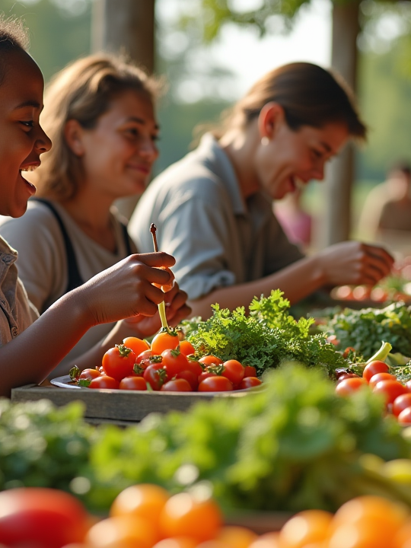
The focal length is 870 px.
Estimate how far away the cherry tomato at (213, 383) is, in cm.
242.0
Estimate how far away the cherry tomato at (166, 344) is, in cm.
269.3
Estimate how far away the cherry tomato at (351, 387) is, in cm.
229.3
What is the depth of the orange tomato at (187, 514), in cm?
127.1
